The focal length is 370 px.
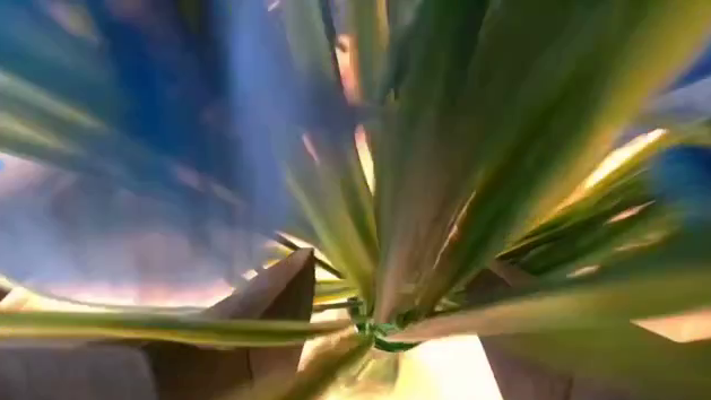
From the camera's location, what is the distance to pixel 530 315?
0.238ft

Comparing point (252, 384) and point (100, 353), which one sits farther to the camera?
point (252, 384)

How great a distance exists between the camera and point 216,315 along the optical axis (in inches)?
2.59

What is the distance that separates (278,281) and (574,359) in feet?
0.191

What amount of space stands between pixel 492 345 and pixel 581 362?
3.0 centimetres

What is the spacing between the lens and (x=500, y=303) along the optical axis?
0.083 meters

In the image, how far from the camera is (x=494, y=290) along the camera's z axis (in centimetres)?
8.5

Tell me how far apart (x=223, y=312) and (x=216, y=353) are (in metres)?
0.018

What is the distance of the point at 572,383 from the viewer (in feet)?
0.200

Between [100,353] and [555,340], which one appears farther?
[555,340]

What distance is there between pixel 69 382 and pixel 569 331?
0.071m

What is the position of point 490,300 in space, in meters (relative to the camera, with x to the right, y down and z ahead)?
(0.033, 0.024, 0.088)

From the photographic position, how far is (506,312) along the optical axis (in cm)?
8.1

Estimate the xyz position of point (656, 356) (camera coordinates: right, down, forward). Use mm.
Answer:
(40, 21, 48)

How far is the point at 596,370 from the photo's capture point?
5.6 centimetres

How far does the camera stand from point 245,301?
0.233 ft

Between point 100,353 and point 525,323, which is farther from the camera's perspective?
point 525,323
